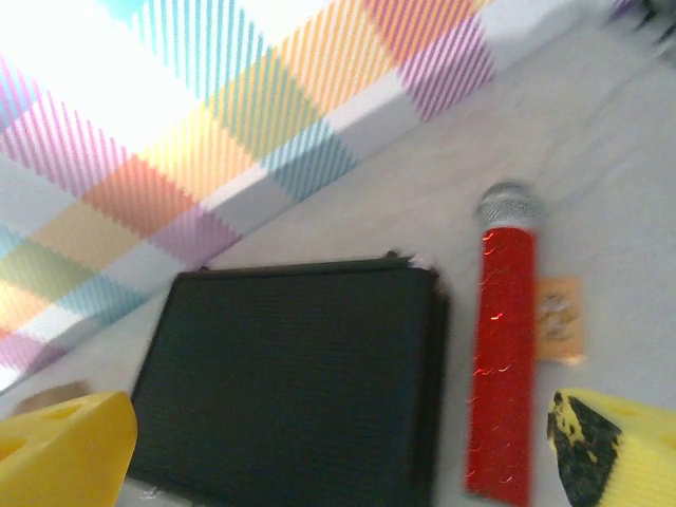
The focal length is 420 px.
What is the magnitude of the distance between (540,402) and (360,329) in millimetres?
130

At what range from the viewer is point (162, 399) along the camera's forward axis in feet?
1.22

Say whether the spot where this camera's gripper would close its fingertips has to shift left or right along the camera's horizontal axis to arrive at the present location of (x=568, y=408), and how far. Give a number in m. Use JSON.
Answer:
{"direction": "right", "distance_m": 0.047}

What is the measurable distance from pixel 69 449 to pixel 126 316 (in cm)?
56.9

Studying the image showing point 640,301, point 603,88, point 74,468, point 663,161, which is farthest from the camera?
point 603,88

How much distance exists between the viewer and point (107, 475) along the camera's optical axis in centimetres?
8.4

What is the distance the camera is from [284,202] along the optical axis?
20.16 inches

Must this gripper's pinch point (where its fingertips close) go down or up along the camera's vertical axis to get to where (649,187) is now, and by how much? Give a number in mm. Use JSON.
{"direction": "up", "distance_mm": 85}

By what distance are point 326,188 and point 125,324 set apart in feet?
1.12

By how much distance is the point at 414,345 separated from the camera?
28.0cm

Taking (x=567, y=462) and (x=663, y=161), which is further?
(x=663, y=161)

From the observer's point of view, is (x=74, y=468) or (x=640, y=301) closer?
(x=74, y=468)

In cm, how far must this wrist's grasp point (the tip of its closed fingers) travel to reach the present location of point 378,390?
19.5

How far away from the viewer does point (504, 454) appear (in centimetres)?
24.7

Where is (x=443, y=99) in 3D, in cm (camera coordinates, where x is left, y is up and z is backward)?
(-12.1, 17.0, -45.3)

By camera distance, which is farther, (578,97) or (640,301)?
(578,97)

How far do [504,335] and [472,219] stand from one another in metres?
0.13

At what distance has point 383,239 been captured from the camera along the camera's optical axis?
40.9 cm

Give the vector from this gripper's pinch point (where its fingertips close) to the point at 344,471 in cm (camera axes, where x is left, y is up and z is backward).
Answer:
(-0.6, -10.3, -17.0)

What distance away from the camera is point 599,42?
1.262 ft

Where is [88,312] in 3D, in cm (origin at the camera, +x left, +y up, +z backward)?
(34.6, -8.1, -58.1)

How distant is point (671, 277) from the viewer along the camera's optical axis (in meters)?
0.27

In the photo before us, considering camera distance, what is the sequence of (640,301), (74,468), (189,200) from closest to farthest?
(74,468), (640,301), (189,200)

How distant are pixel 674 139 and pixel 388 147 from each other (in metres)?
0.25

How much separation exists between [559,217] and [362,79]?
22.8 centimetres

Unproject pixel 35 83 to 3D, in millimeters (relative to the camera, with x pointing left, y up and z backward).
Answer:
(253, 145, -350)

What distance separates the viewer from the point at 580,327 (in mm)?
282
